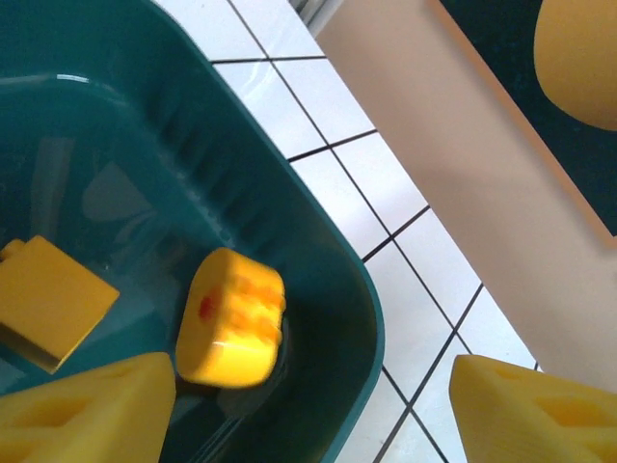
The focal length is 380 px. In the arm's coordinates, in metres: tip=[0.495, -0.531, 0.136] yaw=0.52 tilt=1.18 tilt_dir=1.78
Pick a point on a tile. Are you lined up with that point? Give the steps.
Tile: at (388, 188)
Where the gripper would land if lowered vertically: (161, 429)
Gap right in the picture ≈ 0.174 m
Gap up in the picture ≈ 0.229 m
Picture right, in the arm's axes = (cos(yaw), sin(yaw)) = (cos(0.52), sin(0.52)) = (0.868, 0.497)
Picture up, in the arm's axes = (-sin(yaw), cos(yaw)) = (-0.497, 0.868)
Move = gap right × picture right + gap up × picture up = 0.174 × (0.868, 0.497) + 0.229 × (-0.497, 0.868) = (0.037, 0.285) m
Target = tip + move = (0.495, -0.531) + (0.037, 0.285) = (0.532, -0.246) m
Distance to move = √(0.037² + 0.285²) = 0.287 m
Lined up (within 0.02 m)? 0.287 ≥ 0.02, so no
